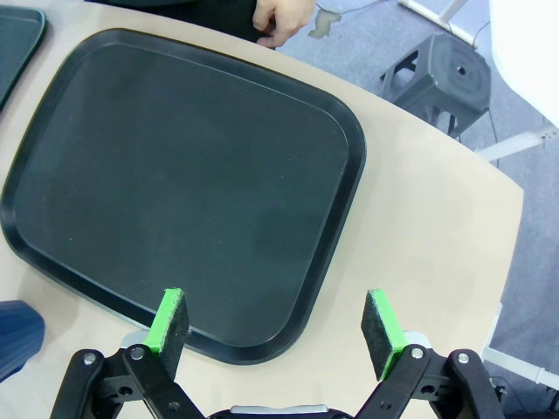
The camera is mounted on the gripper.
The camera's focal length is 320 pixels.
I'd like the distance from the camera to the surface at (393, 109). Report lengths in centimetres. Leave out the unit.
31.4
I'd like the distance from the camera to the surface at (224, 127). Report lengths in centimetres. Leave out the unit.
28.8
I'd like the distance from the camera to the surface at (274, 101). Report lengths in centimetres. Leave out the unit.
29.5
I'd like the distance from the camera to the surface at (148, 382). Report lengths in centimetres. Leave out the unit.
8.1
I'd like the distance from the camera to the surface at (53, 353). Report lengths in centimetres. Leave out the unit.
25.2
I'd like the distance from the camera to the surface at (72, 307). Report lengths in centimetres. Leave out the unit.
26.0
